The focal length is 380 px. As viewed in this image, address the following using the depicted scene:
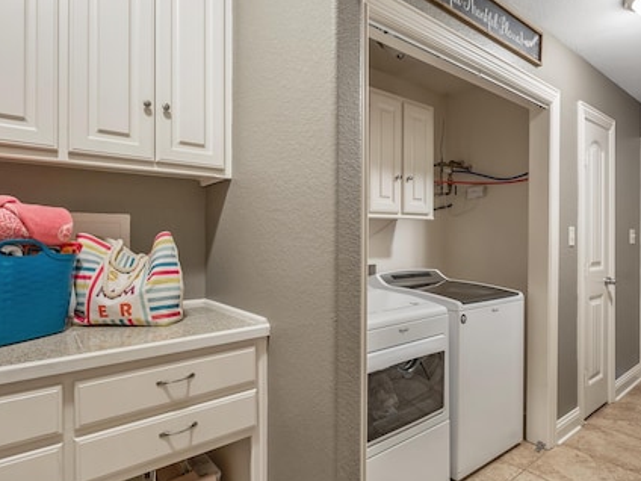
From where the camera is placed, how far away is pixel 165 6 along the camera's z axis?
137 cm

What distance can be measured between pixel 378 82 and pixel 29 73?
7.10 ft

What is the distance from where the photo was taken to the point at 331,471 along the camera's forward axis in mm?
1100

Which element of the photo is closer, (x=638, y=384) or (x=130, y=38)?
(x=130, y=38)

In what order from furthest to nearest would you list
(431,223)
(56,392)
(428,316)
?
(431,223) > (428,316) > (56,392)

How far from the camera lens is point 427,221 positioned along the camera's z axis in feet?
10.1

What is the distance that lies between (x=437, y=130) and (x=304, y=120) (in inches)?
93.4

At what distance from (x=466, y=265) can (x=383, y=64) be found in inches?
65.7

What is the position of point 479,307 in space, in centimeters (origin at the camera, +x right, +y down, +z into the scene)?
(82, 35, 200)

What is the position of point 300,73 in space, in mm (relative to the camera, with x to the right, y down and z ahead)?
(-68, -528, 1189)

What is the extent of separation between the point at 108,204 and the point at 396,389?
1.46 metres

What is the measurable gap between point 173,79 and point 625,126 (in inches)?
139

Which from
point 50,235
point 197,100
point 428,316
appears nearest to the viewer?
point 50,235

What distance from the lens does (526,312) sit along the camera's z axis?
238cm

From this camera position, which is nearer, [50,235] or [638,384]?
[50,235]

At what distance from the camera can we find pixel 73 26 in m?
1.20

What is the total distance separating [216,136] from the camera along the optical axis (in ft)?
4.92

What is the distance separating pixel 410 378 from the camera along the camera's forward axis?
68.1 inches

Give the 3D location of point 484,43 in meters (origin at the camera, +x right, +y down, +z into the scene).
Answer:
(0.78, -0.94, 1.85)

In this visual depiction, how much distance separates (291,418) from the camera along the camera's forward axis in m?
1.25

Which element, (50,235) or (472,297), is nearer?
(50,235)

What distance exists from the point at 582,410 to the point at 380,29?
2.70m

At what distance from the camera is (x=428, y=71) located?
8.97 ft
